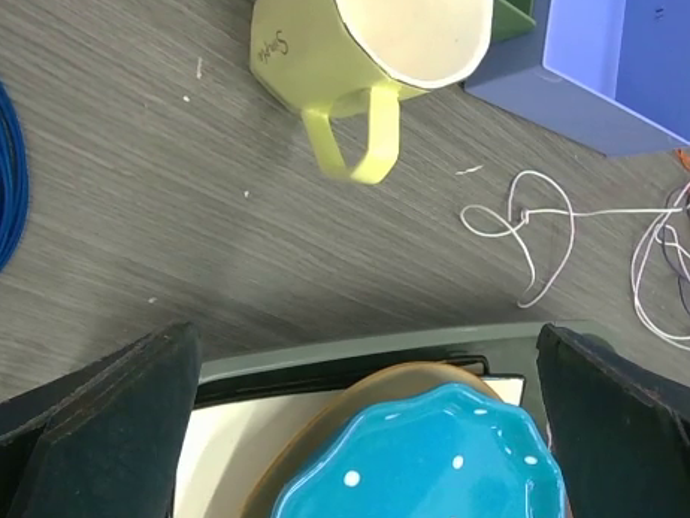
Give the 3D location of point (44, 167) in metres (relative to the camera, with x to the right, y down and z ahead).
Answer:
(-0.133, -0.040, 0.266)

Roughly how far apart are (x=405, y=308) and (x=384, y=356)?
0.07 meters

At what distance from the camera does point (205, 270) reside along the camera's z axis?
0.991 ft

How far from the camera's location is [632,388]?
9.4 centimetres

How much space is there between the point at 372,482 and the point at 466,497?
6.2 centimetres

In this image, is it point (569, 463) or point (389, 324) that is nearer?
point (569, 463)

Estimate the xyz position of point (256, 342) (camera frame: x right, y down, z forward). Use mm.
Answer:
(-47, 44, 315)

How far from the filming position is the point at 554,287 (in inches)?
17.16

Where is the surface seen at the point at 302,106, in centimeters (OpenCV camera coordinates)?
(-2.0, -7.4, 28.6)

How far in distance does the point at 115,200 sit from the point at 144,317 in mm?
57

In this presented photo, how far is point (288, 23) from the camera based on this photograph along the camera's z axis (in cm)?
24.8

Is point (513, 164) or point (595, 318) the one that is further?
point (595, 318)

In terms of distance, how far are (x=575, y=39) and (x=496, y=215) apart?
0.17 m

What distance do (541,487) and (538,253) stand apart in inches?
6.79

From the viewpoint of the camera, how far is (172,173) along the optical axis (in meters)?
0.29

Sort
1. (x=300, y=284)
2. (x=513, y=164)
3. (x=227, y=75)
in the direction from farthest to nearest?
(x=513, y=164) → (x=300, y=284) → (x=227, y=75)

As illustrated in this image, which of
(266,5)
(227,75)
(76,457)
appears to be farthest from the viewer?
(227,75)

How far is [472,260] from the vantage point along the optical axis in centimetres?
39.3

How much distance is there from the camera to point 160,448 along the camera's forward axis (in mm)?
124

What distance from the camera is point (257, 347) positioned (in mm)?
316

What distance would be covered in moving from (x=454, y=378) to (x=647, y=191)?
1.000 ft

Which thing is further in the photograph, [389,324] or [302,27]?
[389,324]

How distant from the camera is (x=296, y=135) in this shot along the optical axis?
1.075ft
